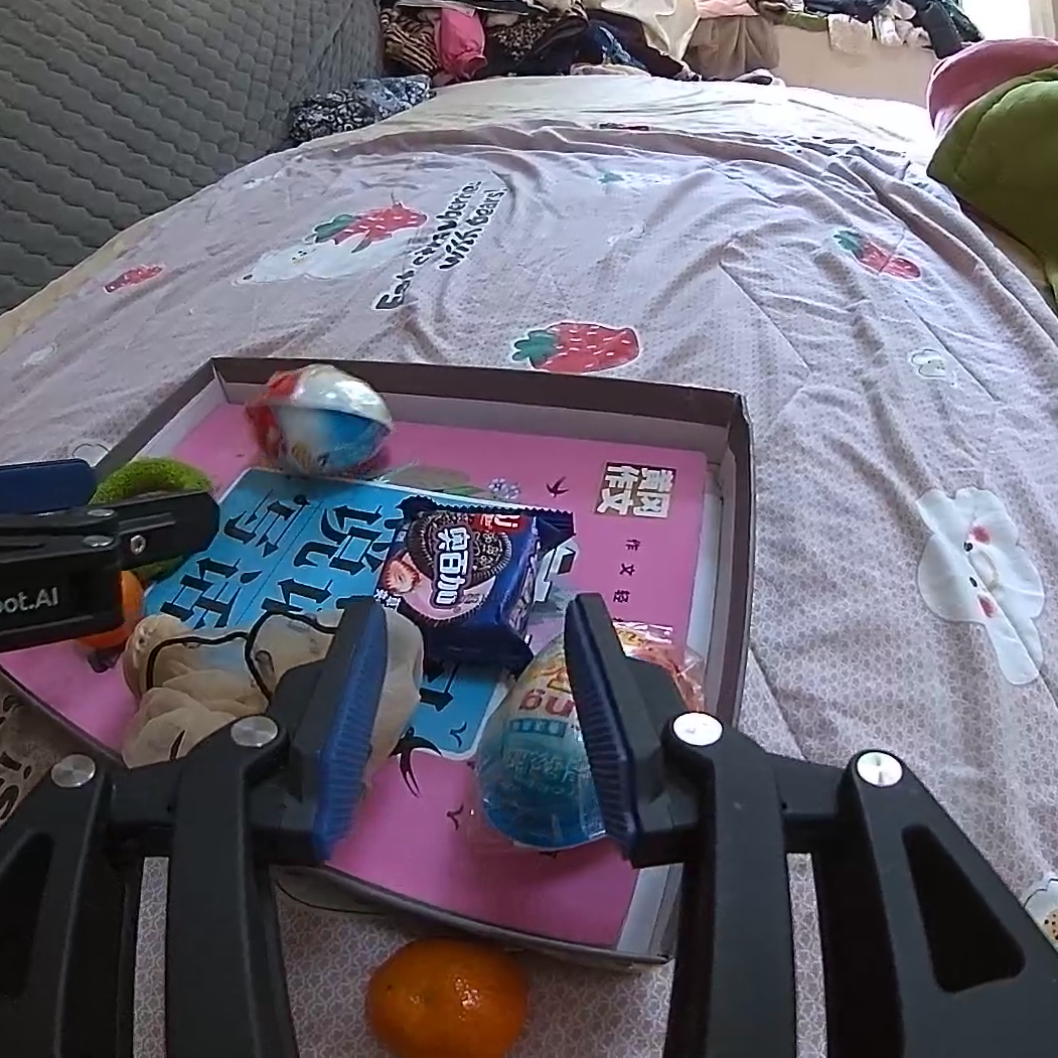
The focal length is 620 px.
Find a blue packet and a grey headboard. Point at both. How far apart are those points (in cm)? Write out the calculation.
Blue packet: at (466, 569), depth ≈ 20.5 cm
Grey headboard: at (63, 92), depth ≈ 67.6 cm
Offset in the image plane ≈ 88.3 cm
Depth offset = 67.6 − 20.5 = 47.1 cm
Straight-line distance = √(offset in the image plane² + depth offset²) = √(88.3² + 47.1²) = 100.1 cm
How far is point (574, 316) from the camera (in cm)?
38.7
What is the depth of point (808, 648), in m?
0.187
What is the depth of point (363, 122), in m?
1.141
